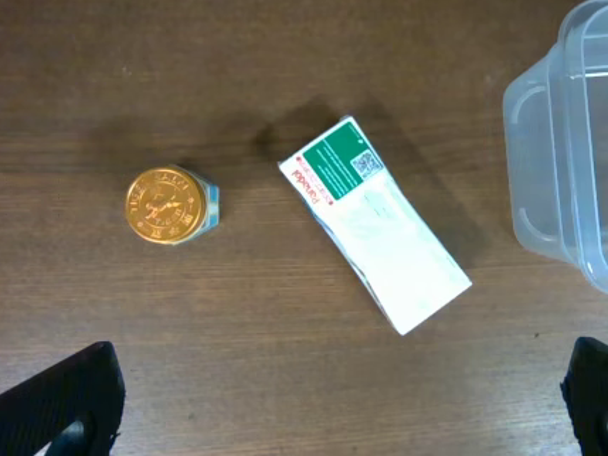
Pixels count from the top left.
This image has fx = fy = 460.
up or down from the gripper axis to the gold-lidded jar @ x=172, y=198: Down.
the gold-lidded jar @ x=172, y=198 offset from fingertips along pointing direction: 13.9 cm.
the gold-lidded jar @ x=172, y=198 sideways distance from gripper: Left by 8.9 cm.
